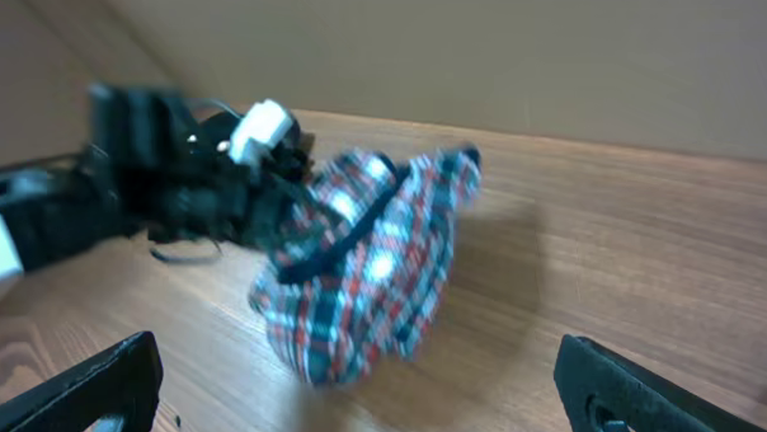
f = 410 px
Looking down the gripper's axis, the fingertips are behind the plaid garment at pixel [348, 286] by 0.20 metres.
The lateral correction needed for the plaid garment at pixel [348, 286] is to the left.
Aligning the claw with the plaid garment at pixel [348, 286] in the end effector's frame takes 0.02 metres left and 0.13 metres down.
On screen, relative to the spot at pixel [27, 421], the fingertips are higher.
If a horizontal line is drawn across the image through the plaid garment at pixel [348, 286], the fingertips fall below it.
